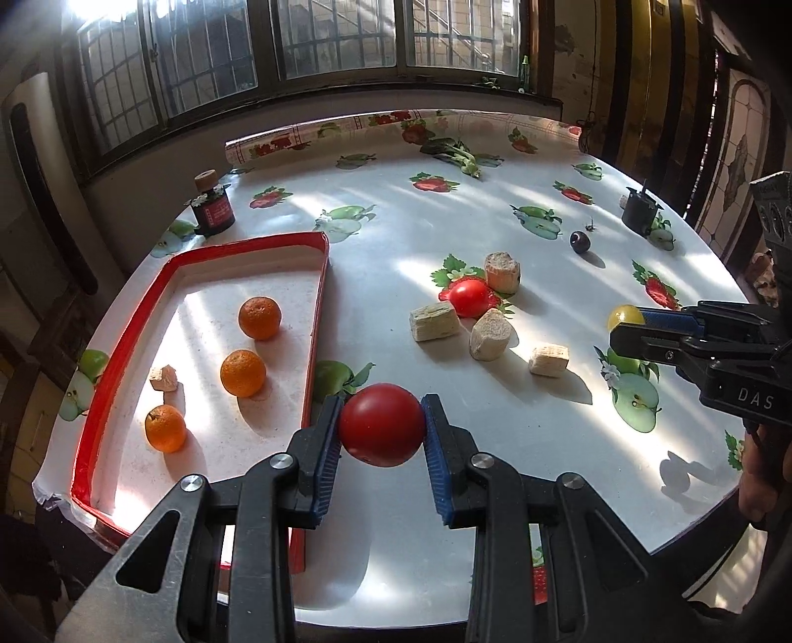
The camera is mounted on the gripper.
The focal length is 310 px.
Q1. What sign is the dark jar's horizontal offset from centre if leftward counts as positive, positive or negative?
A1. positive

Q2. Reading the image from its top edge downward, does the red fruit seen at (381,425) come after the dark plum?
A2. yes

Q3. Say someone nudges the dark jar straight away from the middle of the picture. Would it slide right or left?
A3. left

Q4. Would the red fruit seen at (381,425) need a longer hook than the red tomato seen at (469,298) to pull it in to the camera?
A4. no

Q5. In a camera coordinate system whose z axis points into the scene, would the red fruit seen at (381,425) sit at a higher z than the red tomato seen at (469,298)?
A5. no

